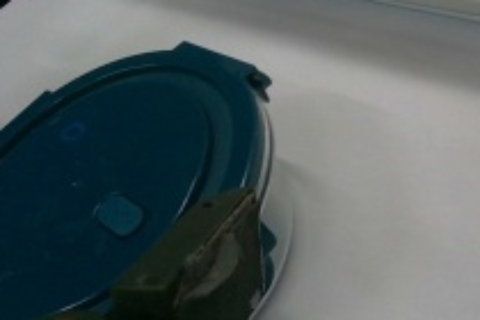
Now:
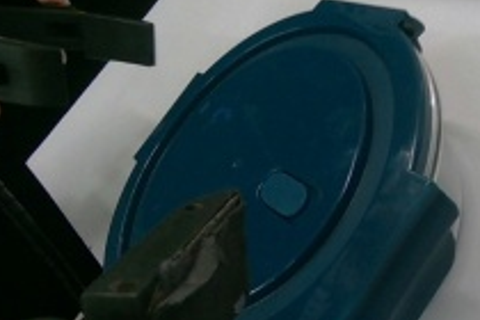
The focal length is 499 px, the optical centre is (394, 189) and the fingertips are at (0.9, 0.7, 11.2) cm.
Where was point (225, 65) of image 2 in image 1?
[77, 87]
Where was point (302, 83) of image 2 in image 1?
[149, 116]
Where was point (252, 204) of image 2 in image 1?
[89, 222]
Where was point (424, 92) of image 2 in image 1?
[259, 139]
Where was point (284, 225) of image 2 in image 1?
[117, 243]
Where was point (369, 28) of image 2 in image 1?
[221, 75]
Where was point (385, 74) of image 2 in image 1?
[228, 118]
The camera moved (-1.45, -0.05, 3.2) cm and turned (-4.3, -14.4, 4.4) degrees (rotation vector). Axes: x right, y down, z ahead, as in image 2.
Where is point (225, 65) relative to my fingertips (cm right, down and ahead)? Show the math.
In image 1: (77, 87)
Lens distortion: small, but the point shifts too little to triangulate reliably
Depth ≈ 21.6 cm
Right of the camera = (x − centre x) × depth / focal length = (225 − 394) × 21.6 / 499 = -7.3 cm
Down from the camera = (y − centre y) × depth / focal length = (65 − 189) × 21.6 / 499 = -5.4 cm
Offset = (right, down, depth) − fingertips = (-7.3, -5.4, 21.6) − (0.9, 0.7, 11.2) = (-8.2, -6.1, 10.4) cm
If I closed now, would that point be between the fingertips? no
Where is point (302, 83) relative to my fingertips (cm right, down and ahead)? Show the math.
In image 1: (149, 116)
Lens distortion: small
With the camera's turn undone = (149, 116) rotated by (4.3, 14.4, -4.4) degrees = (282, 98)
Disparity in x = 282 − 302 = -20 px
Pixels from centre = 282 − 394 = -112 px
Depth = (focal length × move right − pixels from centre × move ahead) / disparity = (499 × (-1.45) − (-112) × 3.2) / (-20) = (-723.55 − (-358.4)) / (-20) = -365.15 / (-20) = 18.3 cm
Right of the camera = (x − centre x) × depth / focal length = (302 − 394) × 18.3 / 499 = -3.4 cm
Down from the camera = (y − centre y) × depth / focal length = (83 − 189) × 18.3 / 499 = -3.9 cm
Offset = (right, down, depth) − fingertips = (-3.4, -3.9, 18.3) − (0.9, 0.7, 11.2) = (-4.3, -4.6, 7.1) cm
If I closed now, would that point be between the fingertips? no
